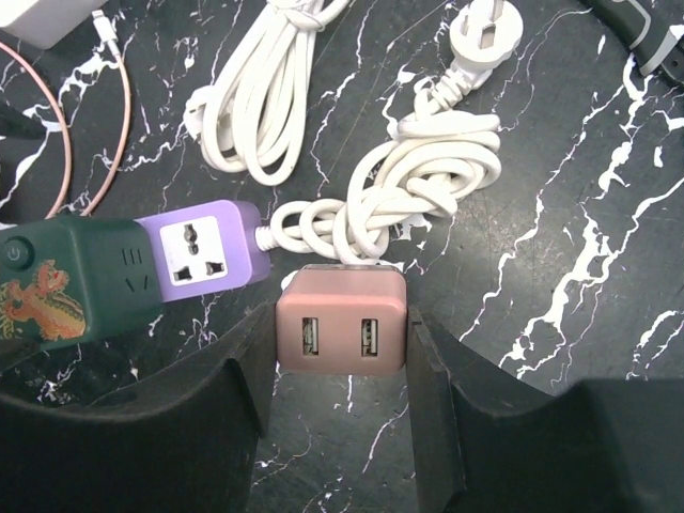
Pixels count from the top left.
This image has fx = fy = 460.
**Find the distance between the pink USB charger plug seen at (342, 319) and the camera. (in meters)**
It's roughly 0.14 m from the lens.

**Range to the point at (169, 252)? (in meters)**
Looks like 0.26 m.

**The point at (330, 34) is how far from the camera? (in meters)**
Somewhere near 0.27 m.

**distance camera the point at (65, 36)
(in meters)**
The point at (65, 36) sits about 0.30 m away.

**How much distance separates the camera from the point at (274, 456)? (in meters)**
About 0.29 m.

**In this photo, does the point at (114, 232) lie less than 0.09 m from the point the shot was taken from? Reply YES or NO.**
NO

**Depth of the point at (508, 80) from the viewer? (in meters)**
About 0.26 m from the camera.

